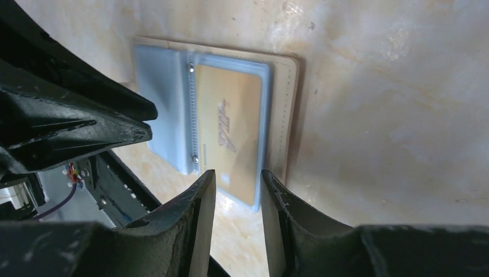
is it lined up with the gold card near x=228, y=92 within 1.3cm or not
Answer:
No.
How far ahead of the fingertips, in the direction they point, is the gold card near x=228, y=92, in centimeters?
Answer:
About 3.9cm.
